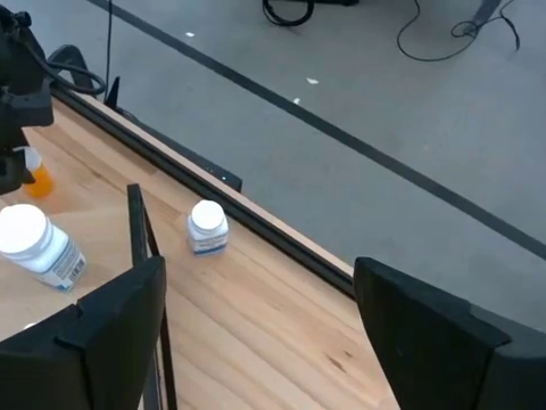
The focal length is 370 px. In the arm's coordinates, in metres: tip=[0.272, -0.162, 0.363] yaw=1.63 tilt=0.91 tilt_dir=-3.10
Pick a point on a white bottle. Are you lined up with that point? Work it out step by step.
White bottle: at (29, 239)
Where the gripper would land if lowered vertically: (231, 388)
Gap right in the picture ~ -0.150 m
Gap up in the picture ~ 0.073 m
Picture right, in the arm's axes = (cos(yaw), sin(yaw)) = (cos(1.63), sin(1.63)) = (-0.059, 0.998)
Picture up, in the arm's axes = (-sin(yaw), cos(yaw)) = (-0.998, -0.059)
Move = gap right * picture right + gap up * picture up = -0.150 * (-0.059, 0.998) + 0.073 * (-0.998, -0.059) = (-0.064, -0.154) m
Target = tip + move = (0.272, -0.162) + (-0.064, -0.154) = (0.208, -0.316) m
Length of the move = sqrt((-0.064)**2 + (-0.154)**2) = 0.167 m
Lined up (within 0.02 m)? 0.167 >= 0.02, so no
